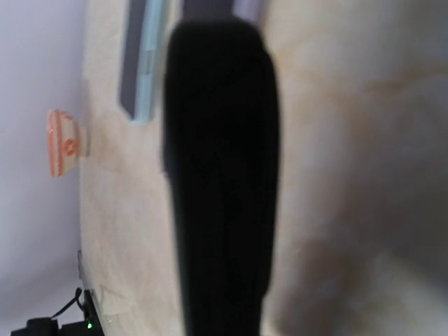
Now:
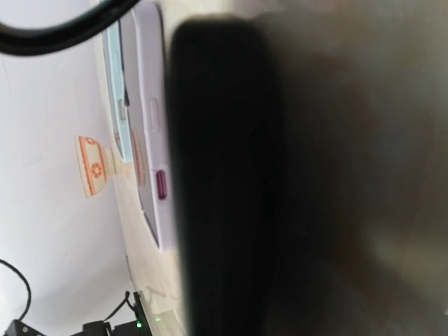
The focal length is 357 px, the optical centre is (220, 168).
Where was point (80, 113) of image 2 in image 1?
[56, 87]
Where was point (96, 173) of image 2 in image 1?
[69, 151]
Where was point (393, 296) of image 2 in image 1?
out of view
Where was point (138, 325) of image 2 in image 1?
[89, 325]
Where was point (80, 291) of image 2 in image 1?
[24, 285]
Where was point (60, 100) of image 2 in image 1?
[36, 70]
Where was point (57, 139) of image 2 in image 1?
[26, 112]
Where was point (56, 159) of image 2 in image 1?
[20, 134]
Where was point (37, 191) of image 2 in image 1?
out of view
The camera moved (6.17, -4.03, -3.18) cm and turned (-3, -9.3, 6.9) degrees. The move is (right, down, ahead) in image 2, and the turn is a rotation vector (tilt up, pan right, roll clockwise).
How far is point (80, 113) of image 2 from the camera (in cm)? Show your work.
Same point in image 1: (56, 87)
Lens distortion: too large to triangulate
Depth by eye ≈ 68.9 cm
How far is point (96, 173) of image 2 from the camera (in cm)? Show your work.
Same point in image 1: (69, 151)
Lens distortion: too large to triangulate
Depth by eye ≈ 58.5 cm
